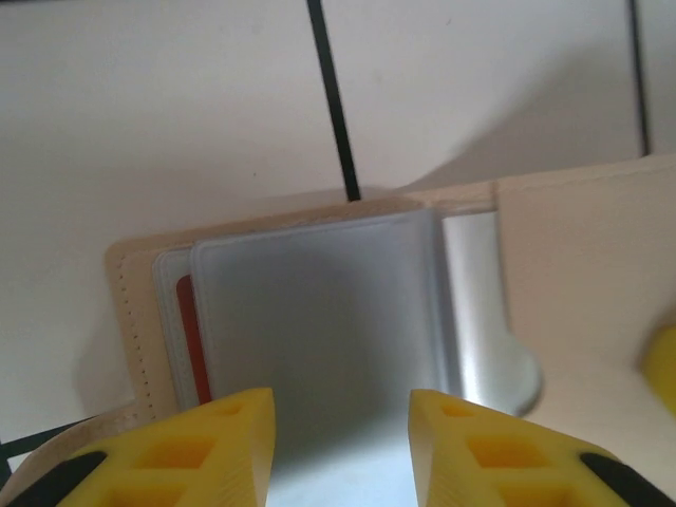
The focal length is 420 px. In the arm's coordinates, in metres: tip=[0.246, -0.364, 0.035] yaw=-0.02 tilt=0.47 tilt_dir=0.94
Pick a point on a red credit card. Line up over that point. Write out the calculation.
Red credit card: at (187, 329)
Spot straight below the gripper: (326, 384)
Error right in the picture ≈ -0.033 m
Error up in the picture ≈ 0.016 m
Picture right, in the arm's axes = (cos(yaw), sin(yaw)) = (cos(-0.02), sin(-0.02)) = (1.000, -0.020)
Picture up, in the arm's axes = (-sin(yaw), cos(yaw)) = (0.020, 1.000)
Move = error right × picture right + error up × picture up = -0.033 × (1.000, -0.020) + 0.016 × (0.020, 1.000) = (-0.033, 0.017) m
Target = tip + move = (0.246, -0.364) + (-0.033, 0.017) = (0.213, -0.347) m
Length of the move = √((-0.033)² + 0.017²) = 0.037 m
Lined up before moving (within 0.02 m)? 0.037 ≥ 0.02, so no
